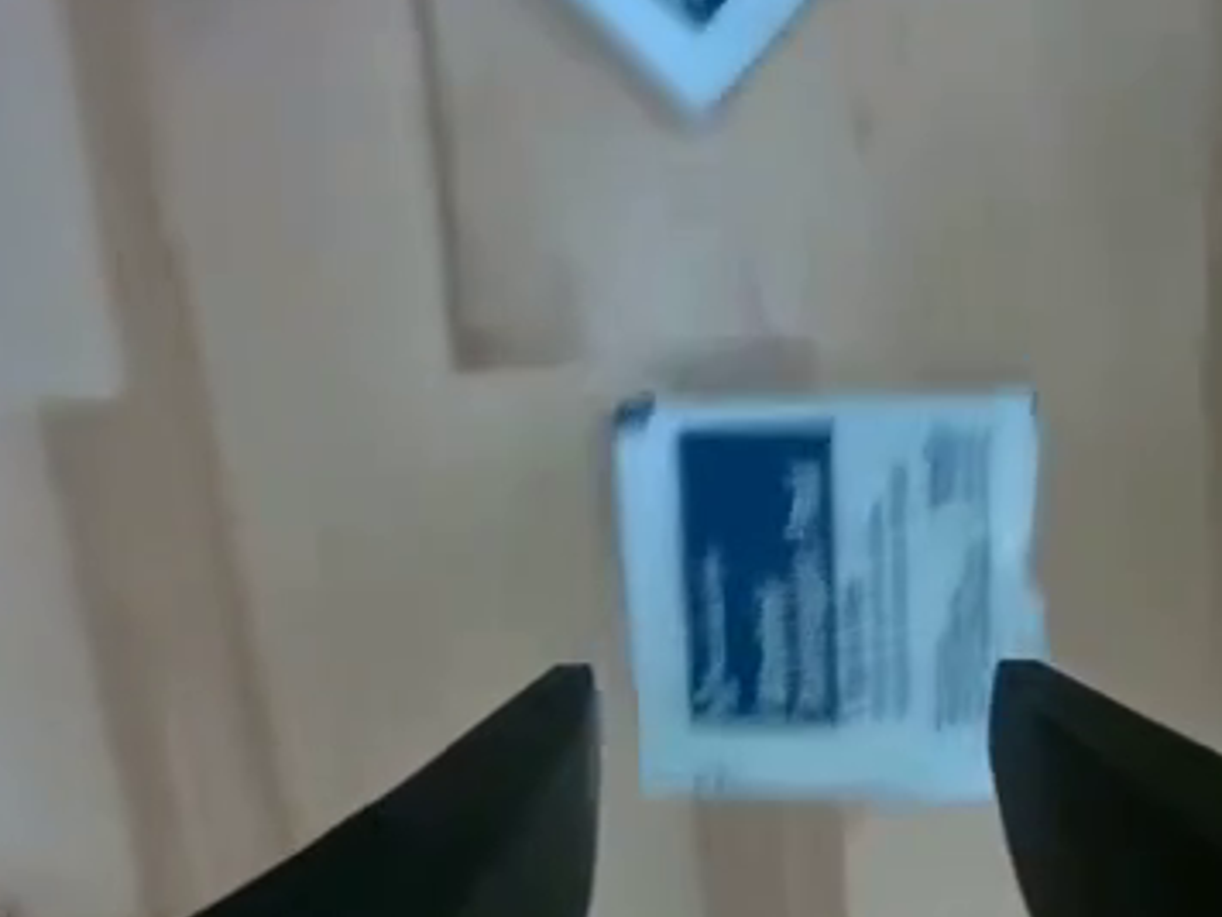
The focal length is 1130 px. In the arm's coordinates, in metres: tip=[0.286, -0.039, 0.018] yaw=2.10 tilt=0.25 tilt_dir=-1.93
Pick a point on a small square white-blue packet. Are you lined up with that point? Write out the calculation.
Small square white-blue packet: pixel (832, 595)
Spot straight below the gripper: (834, 649)
Gap right in the picture: about 0.000 m
Gap up in the picture: about 0.007 m
Picture right, in the arm's axes = (cos(yaw), sin(yaw)) = (cos(2.10), sin(2.10)) = (-0.505, 0.863)
Picture up, in the arm's axes = (-sin(yaw), cos(yaw)) = (-0.863, -0.505)
Move = gap right * picture right + gap up * picture up = 0.000 * (-0.505, 0.863) + 0.007 * (-0.863, -0.505) = (-0.006, -0.004) m
Target = tip + move = (0.286, -0.039) + (-0.006, -0.004) = (0.280, -0.043) m
Distance to move = sqrt((-0.006)^2 + (-0.004)^2) = 0.007 m
Lined up (within 0.02 m)? 0.007 < 0.02, so yes
